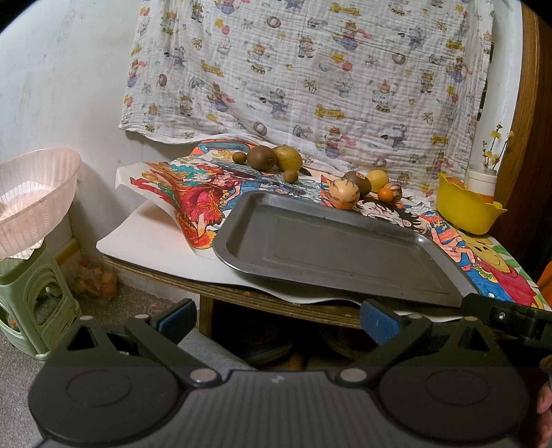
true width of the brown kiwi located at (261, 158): 5.8 cm
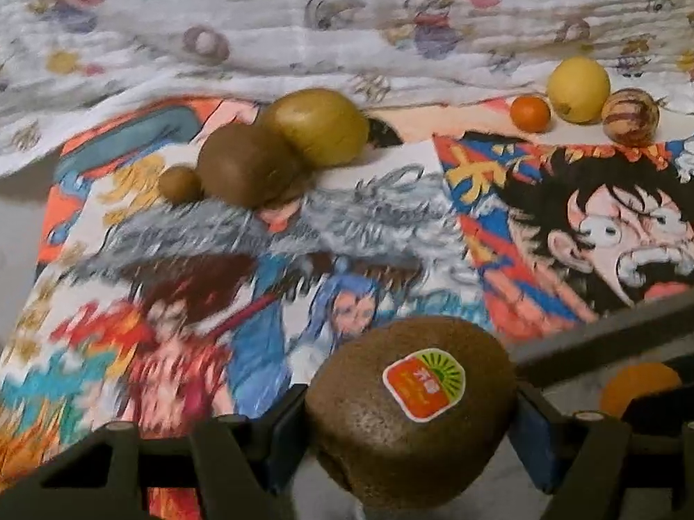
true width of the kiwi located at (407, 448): 5.0 cm
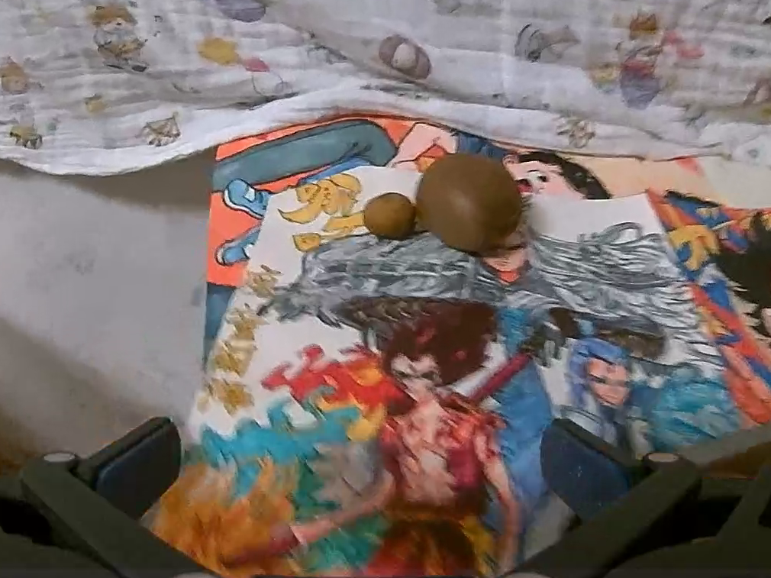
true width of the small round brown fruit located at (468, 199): 6.0 cm
